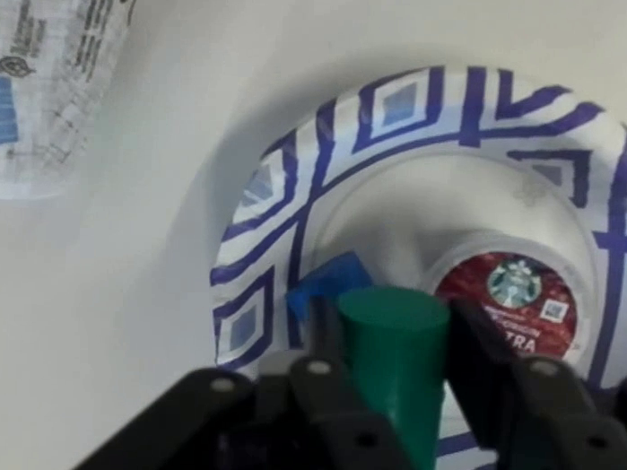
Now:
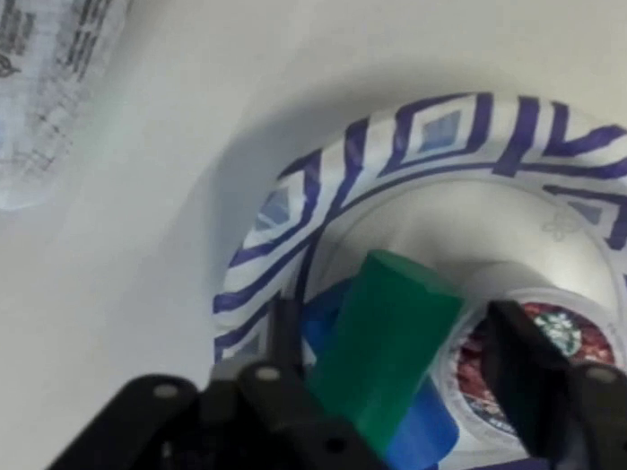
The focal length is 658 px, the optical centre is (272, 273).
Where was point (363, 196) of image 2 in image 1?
[344, 175]
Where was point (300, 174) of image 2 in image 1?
[279, 152]
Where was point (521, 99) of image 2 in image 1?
[470, 68]
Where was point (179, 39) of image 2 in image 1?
[177, 47]
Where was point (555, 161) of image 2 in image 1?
[508, 123]
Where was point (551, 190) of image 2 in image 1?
[514, 156]
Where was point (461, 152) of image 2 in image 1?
[423, 124]
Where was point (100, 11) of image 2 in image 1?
[102, 17]
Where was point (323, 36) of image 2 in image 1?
[302, 35]
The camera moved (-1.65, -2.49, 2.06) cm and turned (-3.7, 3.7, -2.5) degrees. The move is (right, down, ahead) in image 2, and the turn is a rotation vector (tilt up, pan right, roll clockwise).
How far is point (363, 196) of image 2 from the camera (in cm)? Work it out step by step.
Match in image 1: (344, 175)
Lens distortion: small
Without the rotation = (344, 175) rotated by (3.7, -3.7, 2.5) degrees = (307, 134)
Disparity in y = 134 - 196 = -62 px
Pixels from centre = 134 - 273 = -139 px
Depth = (focal length * move down - pixels from centre * move ahead) / disparity = (658 * (-2.49) - (-139) * 2.06) / (-62) = (-1638.42 - (-286.34)) / (-62) = -1352.08 / (-62) = 21.8 cm
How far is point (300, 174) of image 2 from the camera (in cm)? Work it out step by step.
Match in image 1: (279, 152)
Lens distortion: small
Without the rotation = (279, 152) rotated by (3.7, -3.7, 2.5) degrees = (243, 107)
Disparity in y = 107 - 174 = -67 px
Pixels from centre = 107 - 273 = -166 px
Depth = (focal length * move down - pixels from centre * move ahead) / disparity = (658 * (-2.49) - (-166) * 2.06) / (-67) = (-1638.42 - (-341.96)) / (-67) = -1296.46 / (-67) = 19.4 cm
